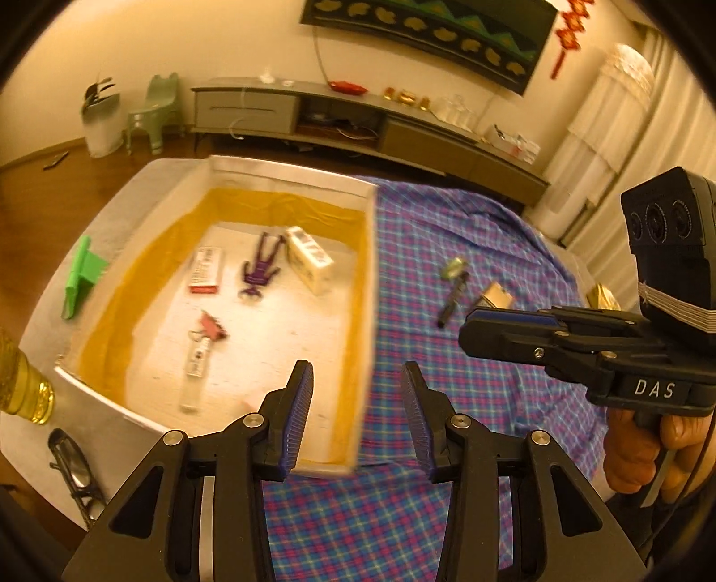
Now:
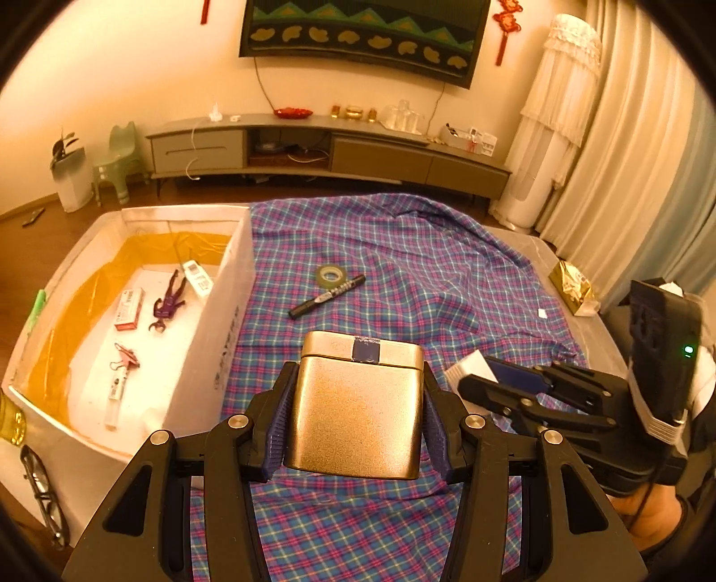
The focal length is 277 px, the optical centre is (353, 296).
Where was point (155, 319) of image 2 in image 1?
[246, 285]
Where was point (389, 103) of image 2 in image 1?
[443, 95]
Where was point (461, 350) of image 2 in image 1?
hidden
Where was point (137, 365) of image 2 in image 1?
[225, 337]
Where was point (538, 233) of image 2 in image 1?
[564, 246]
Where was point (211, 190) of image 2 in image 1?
[251, 152]
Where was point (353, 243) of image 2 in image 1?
[436, 233]
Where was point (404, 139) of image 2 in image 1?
[455, 134]
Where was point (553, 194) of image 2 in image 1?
[584, 212]
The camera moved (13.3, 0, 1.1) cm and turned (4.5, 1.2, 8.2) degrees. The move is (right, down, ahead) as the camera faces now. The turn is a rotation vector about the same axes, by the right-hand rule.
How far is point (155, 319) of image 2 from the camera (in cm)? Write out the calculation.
In image 1: (246, 285)
Lens distortion: too large to triangulate
Depth ≈ 31.6 cm
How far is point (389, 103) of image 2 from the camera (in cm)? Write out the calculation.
In image 1: (443, 95)
Lens distortion: too large to triangulate
Depth ≈ 145.7 cm
